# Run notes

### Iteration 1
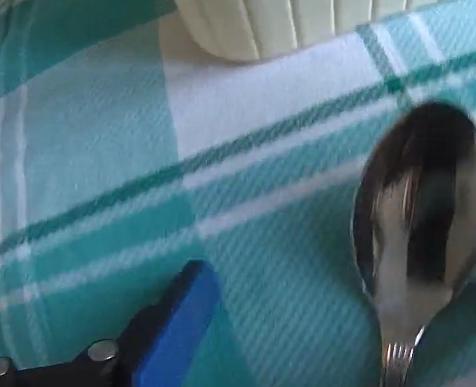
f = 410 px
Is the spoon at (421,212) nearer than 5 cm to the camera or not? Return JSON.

{"result": false}

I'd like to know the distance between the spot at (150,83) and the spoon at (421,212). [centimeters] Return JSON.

{"result_cm": 11.2}

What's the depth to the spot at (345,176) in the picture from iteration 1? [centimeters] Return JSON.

{"result_cm": 12.4}

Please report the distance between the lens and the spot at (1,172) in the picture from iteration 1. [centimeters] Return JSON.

{"result_cm": 16.3}


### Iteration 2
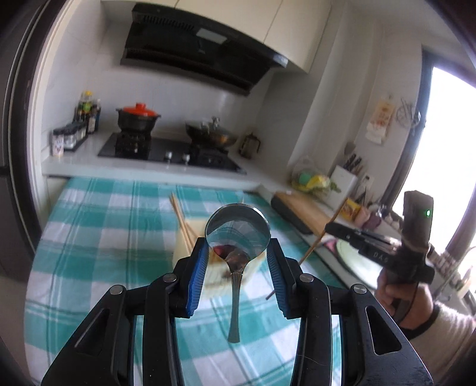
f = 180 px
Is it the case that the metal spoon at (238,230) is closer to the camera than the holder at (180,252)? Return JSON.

{"result": true}


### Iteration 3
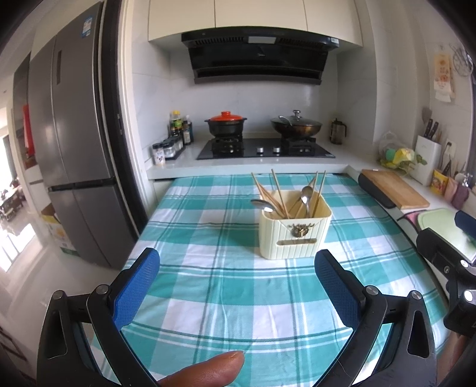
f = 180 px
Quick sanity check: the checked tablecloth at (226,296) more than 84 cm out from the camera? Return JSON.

{"result": false}

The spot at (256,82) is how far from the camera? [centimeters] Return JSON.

{"result_cm": 113.8}

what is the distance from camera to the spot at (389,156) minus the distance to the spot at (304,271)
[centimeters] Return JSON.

{"result_cm": 35.7}

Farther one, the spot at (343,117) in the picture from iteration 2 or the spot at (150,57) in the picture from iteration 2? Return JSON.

{"result": "spot at (343,117) in the picture from iteration 2"}

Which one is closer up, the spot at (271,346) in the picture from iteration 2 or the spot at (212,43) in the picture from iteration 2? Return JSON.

{"result": "spot at (271,346) in the picture from iteration 2"}

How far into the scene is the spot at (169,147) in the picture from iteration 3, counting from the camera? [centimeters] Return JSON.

{"result_cm": 92.7}

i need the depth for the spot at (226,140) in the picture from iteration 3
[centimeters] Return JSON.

{"result_cm": 104.3}

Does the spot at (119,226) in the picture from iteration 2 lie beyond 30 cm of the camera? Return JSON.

{"result": true}

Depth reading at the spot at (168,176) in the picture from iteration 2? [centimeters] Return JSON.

{"result_cm": 69.1}

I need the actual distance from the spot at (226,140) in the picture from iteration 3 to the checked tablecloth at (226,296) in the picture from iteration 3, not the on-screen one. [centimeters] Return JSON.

{"result_cm": 87.4}

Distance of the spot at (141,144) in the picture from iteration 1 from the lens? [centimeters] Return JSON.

{"result_cm": 14.7}

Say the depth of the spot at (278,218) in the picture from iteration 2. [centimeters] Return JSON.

{"result_cm": 78.6}

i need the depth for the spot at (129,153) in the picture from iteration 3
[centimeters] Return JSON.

{"result_cm": 72.9}

